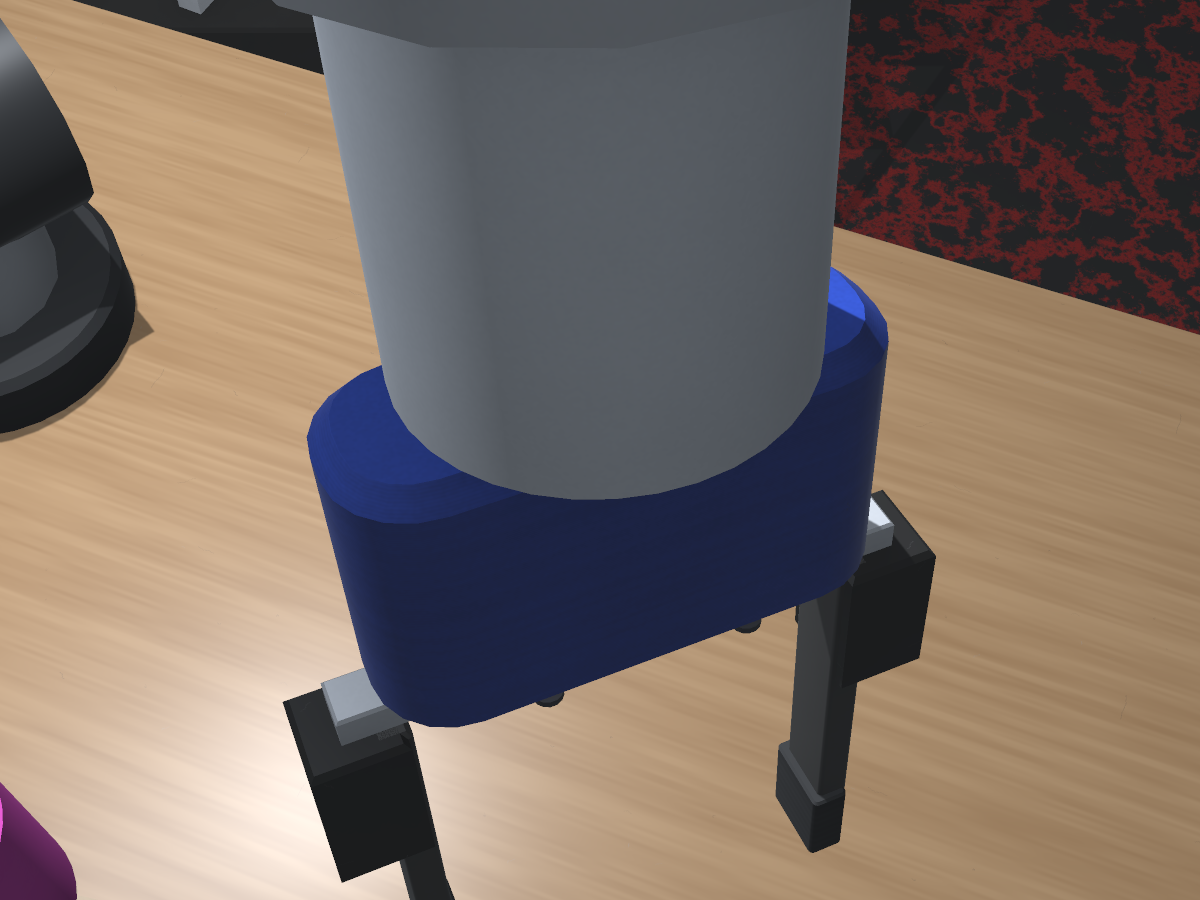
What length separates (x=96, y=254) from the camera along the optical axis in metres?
0.68

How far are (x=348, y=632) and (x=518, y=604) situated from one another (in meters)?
0.43

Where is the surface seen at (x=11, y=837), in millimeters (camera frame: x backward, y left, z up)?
(-495, 198, -130)

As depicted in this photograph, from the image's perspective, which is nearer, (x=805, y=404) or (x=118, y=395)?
(x=805, y=404)

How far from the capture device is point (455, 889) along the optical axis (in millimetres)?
569

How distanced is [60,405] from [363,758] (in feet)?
1.63

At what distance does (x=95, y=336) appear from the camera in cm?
66.5

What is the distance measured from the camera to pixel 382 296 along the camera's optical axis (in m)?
0.17

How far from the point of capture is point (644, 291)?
0.519ft

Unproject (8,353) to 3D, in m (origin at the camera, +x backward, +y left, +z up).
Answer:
(-0.653, 0.262, 0.043)

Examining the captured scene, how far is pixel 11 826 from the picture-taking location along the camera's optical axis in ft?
1.63

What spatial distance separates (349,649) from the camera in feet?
2.04

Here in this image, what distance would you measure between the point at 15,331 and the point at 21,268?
3.3cm

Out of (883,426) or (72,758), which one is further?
(883,426)

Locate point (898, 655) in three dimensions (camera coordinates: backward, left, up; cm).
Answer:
(-26.7, -5.4, -3.7)

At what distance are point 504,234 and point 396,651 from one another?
7.6cm

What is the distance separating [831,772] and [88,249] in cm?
51.2

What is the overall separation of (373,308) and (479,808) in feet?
1.42

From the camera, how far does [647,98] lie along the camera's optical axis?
142 millimetres

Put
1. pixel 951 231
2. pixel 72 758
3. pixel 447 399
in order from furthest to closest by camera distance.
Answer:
pixel 951 231
pixel 72 758
pixel 447 399

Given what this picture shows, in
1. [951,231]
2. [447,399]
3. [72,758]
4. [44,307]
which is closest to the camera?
[447,399]

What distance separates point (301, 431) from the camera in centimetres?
67.7
